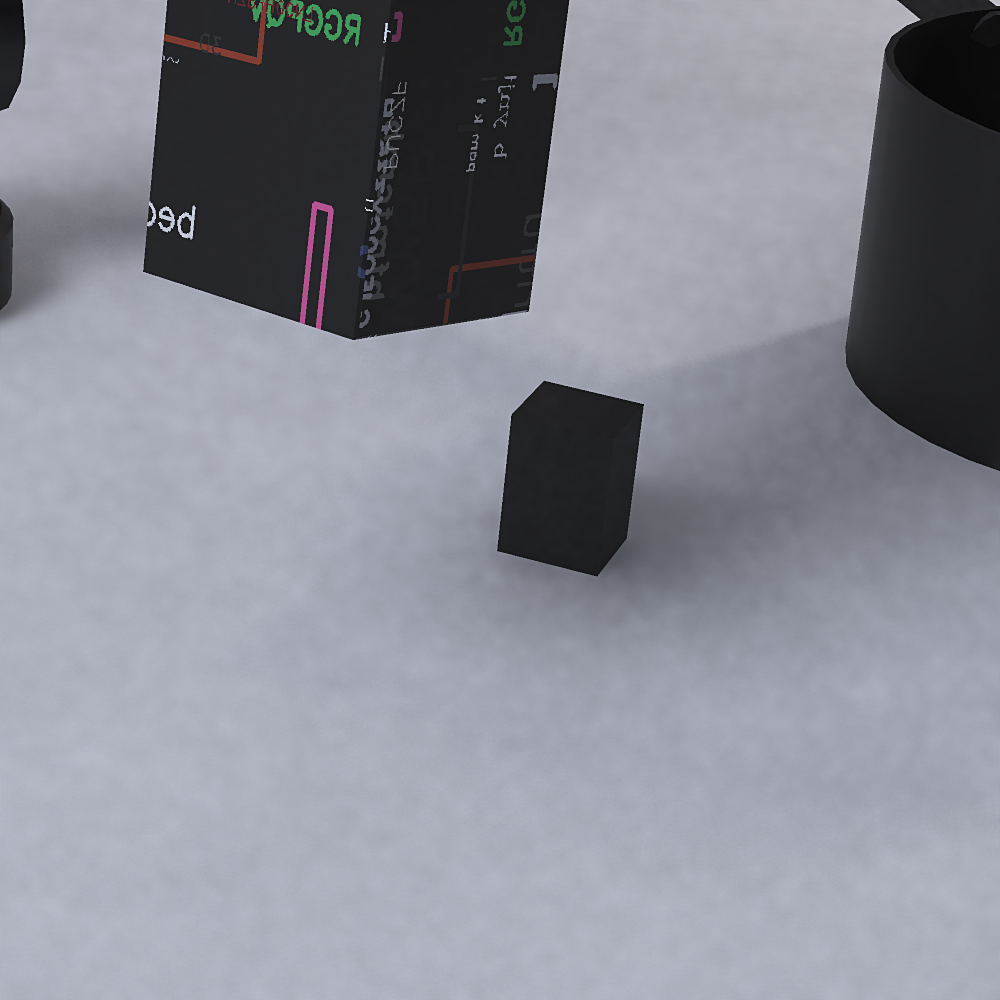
> How much larger is the depth of the spot at pixel <598, 241> than that of the spot at pixel <952, 139>?
Just about 18.7 cm.
> Please tell me the depth of the block at <569, 477> as seen from the camera.
The camera is 85.4 cm from the block at <569, 477>.
> Along the viewing direction, how far away is the spot at pixel <904, 406>?
Looks like 98.5 cm.
> What's the z-distance of the spot at pixel <961, 417> from the camera?
It's about 96.5 cm away.
> depth from camera for the spot at pixel <622, 384>
It's about 99.8 cm away.
